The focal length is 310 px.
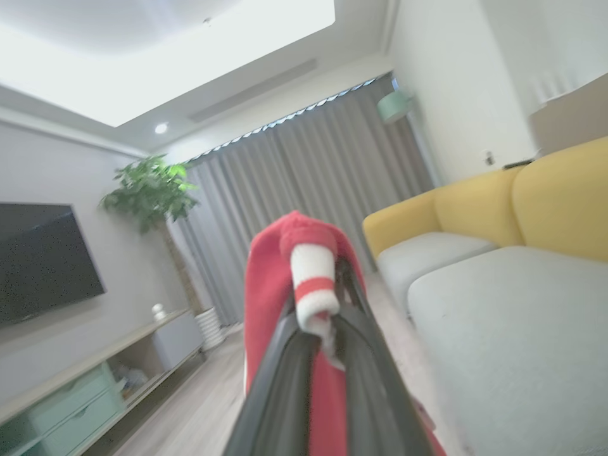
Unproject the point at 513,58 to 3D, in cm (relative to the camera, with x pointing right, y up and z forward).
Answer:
(107.8, 87.5, 152.1)

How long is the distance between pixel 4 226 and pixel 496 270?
2621 mm

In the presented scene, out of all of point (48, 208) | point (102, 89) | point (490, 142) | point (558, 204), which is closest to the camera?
point (558, 204)

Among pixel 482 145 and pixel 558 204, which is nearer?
pixel 558 204

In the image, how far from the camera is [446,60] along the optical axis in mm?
2160

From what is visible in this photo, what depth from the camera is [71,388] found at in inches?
62.75

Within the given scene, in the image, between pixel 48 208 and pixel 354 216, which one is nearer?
pixel 48 208

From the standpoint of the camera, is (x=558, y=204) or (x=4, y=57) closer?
(x=558, y=204)

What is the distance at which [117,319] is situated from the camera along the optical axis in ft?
8.152

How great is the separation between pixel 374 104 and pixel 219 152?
192.2 cm

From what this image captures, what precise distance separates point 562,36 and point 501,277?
4.416 ft

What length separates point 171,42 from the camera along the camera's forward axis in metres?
2.435

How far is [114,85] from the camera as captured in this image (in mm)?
2649

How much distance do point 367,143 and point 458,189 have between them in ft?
5.720

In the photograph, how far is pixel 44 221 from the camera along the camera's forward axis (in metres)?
2.150

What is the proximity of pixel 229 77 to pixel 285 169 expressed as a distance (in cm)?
111.9

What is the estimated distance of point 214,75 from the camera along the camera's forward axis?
2.992 m

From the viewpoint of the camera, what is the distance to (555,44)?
4.870 feet

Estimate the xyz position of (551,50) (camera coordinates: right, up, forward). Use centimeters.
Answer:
(126.5, 91.3, 148.5)

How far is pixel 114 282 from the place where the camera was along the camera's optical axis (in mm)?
2616

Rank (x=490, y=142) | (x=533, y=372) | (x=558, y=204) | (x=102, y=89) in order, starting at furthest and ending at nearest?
(x=102, y=89) > (x=490, y=142) > (x=558, y=204) > (x=533, y=372)

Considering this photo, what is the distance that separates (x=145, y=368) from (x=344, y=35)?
3.416 m

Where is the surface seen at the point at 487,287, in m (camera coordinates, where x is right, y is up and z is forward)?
(0.597, -0.193, 0.957)
